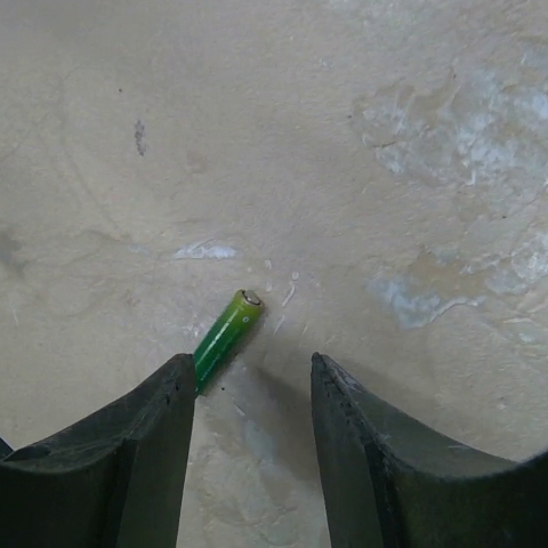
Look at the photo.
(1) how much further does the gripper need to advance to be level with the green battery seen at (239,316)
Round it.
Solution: approximately 2 centimeters
